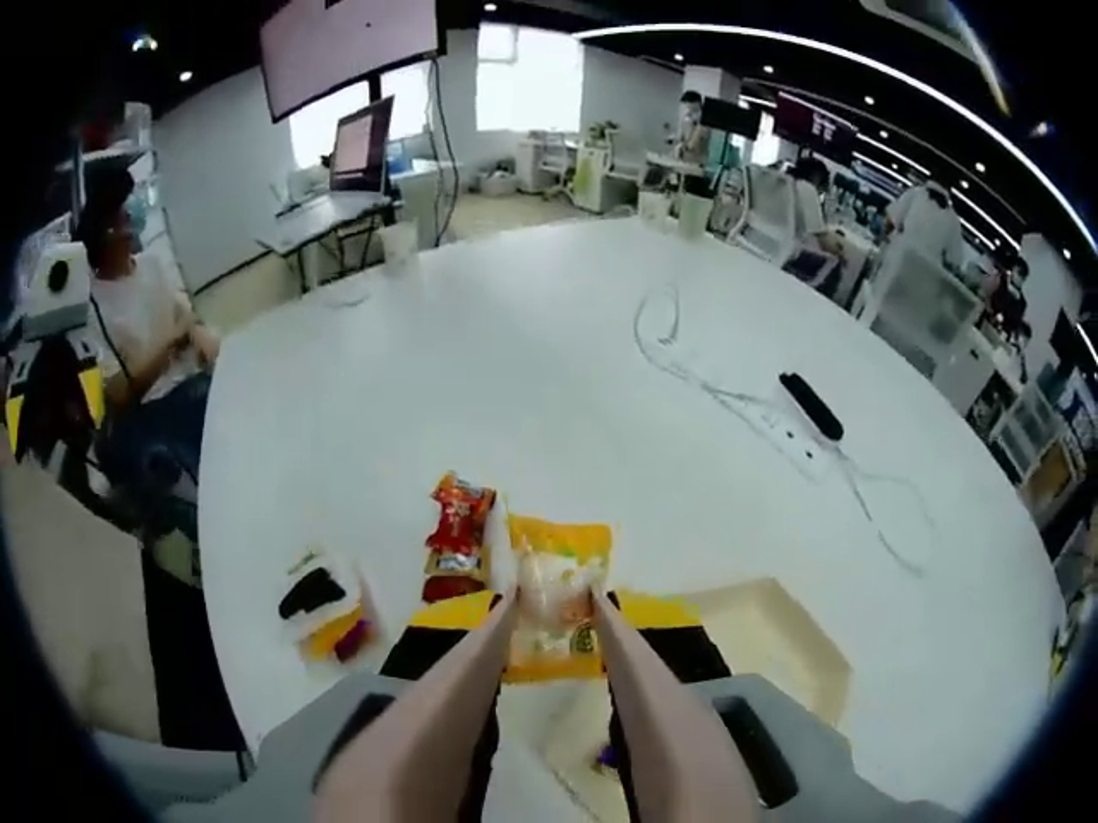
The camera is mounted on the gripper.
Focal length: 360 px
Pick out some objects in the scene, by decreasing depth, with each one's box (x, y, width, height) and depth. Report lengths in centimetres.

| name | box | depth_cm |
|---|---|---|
| white office chair | [539, 132, 34, 69] | 344.7 |
| white office chair | [606, 130, 39, 52] | 277.9 |
| white office chair | [727, 165, 69, 101] | 149.4 |
| black handheld device | [779, 372, 65, 70] | 37.6 |
| white power strip | [739, 403, 97, 79] | 35.2 |
| red snack packet | [425, 473, 71, 81] | 22.6 |
| beige tray | [542, 578, 309, 245] | 21.0 |

